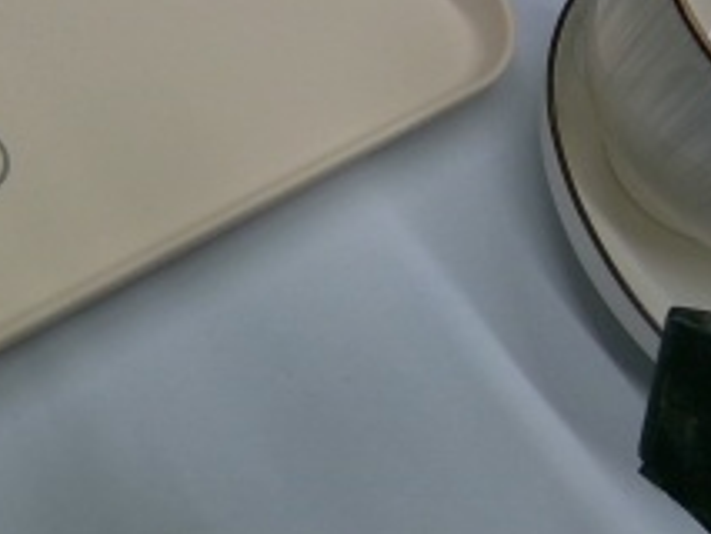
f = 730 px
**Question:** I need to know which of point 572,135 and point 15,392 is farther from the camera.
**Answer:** Point 572,135

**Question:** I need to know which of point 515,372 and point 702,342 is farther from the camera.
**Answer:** Point 515,372

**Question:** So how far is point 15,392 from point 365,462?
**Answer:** 0.084 metres

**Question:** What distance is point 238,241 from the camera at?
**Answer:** 0.189 metres

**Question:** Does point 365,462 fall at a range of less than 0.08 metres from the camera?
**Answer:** No

